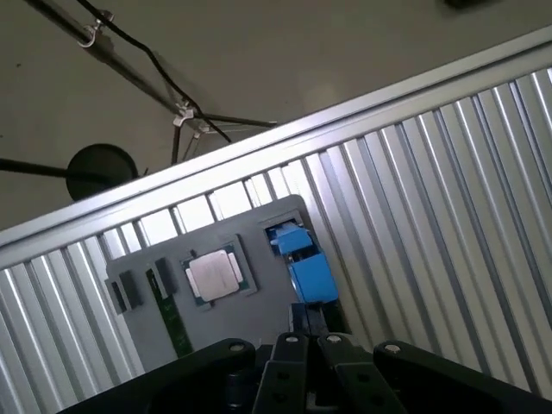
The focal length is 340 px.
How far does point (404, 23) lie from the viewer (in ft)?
3.725

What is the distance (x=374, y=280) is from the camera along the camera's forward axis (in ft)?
1.103

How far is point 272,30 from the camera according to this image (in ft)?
3.732

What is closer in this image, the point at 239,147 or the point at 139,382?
the point at 139,382

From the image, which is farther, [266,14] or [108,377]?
[266,14]

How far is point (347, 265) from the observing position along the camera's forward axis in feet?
1.102

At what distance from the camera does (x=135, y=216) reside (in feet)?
1.101

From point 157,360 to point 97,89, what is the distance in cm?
110.3

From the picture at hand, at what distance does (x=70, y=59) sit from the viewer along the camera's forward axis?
1.145 metres

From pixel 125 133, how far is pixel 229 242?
99.2 cm

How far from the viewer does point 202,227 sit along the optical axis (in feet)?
1.086

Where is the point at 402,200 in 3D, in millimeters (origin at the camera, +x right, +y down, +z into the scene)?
(126, -11, 337)

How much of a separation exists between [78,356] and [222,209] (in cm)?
20.7

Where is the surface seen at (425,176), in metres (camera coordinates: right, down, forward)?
(0.149, -0.035, 0.337)

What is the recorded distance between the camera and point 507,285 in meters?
0.335

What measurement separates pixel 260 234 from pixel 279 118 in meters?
0.874

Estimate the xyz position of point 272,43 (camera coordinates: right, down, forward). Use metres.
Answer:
(-0.011, -0.564, 1.138)

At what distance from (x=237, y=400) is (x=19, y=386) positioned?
0.360m

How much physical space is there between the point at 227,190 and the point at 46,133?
1.125 m

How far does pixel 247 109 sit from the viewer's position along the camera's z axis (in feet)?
3.733

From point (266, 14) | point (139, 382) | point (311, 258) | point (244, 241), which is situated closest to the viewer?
point (139, 382)

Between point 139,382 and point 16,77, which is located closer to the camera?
point 139,382

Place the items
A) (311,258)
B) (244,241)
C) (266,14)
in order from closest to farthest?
(311,258) < (244,241) < (266,14)
